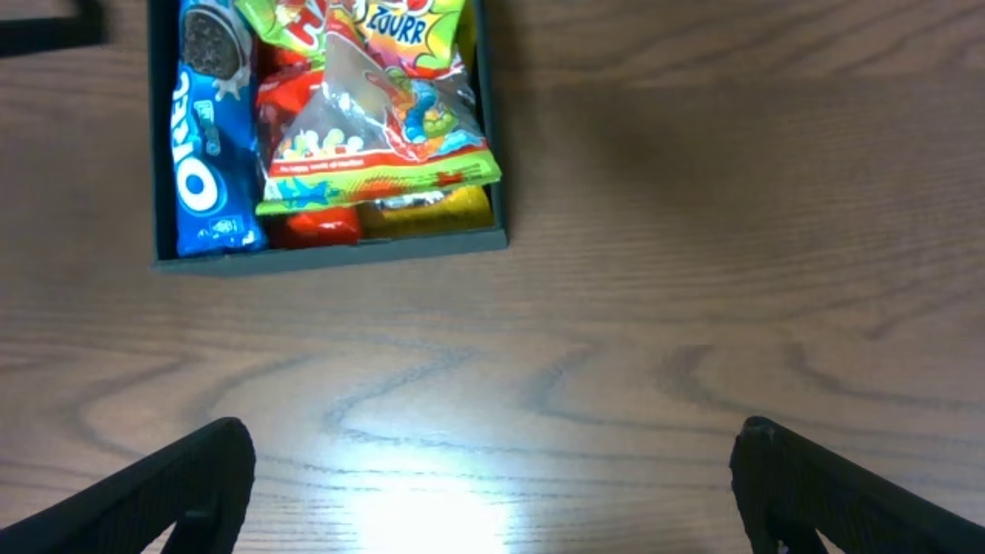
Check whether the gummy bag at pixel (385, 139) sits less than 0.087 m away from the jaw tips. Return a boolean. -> False
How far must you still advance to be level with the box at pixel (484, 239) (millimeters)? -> 202
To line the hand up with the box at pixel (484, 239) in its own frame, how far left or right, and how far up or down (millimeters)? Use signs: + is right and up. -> -4, -31
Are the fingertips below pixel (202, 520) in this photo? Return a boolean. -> False
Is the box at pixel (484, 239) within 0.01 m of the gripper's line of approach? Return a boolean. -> False
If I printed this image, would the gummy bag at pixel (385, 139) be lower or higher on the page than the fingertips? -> Higher
